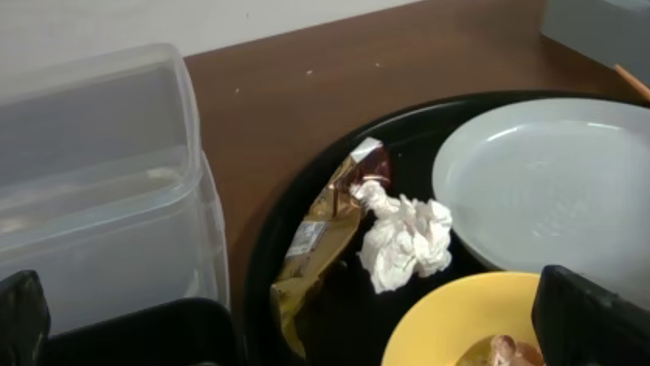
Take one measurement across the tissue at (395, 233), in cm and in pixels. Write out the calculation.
Physical size ≈ 4.8 cm
Endpoints: (364, 237), (451, 227)
Size in the image = √((451 − 364)² + (237 − 227)²) = 88 px
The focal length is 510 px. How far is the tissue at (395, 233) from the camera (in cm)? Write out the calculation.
Depth = focal length × physical size ÷ size in the image = 510 × 4.8 ÷ 88 = 27.8 cm
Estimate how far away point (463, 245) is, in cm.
28.4
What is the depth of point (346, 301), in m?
0.282
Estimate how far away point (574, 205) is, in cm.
31.6
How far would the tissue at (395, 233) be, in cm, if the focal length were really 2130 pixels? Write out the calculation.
Depth = focal length × physical size ÷ size in the image = 2130 × 4.8 ÷ 88 = 116.2 cm
